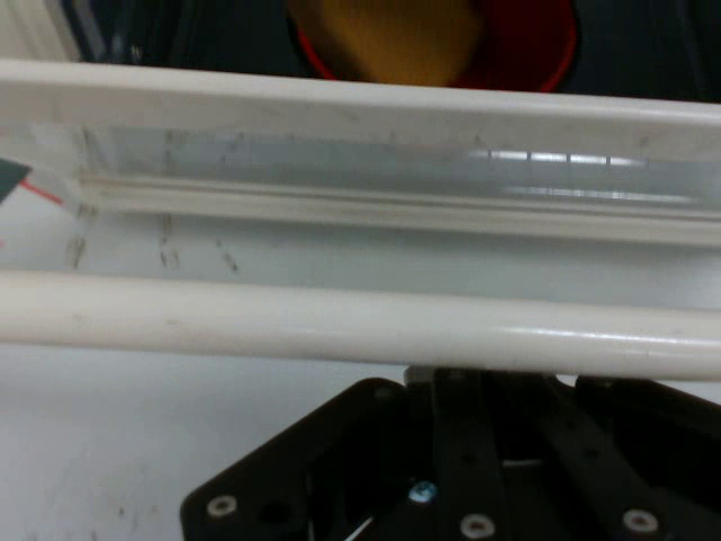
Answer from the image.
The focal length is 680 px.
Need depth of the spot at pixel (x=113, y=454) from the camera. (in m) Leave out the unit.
0.354
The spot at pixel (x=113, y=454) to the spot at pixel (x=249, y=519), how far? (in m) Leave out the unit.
0.280
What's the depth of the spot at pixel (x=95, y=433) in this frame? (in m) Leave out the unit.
0.359
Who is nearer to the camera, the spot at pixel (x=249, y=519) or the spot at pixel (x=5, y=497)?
spot at pixel (x=249, y=519)
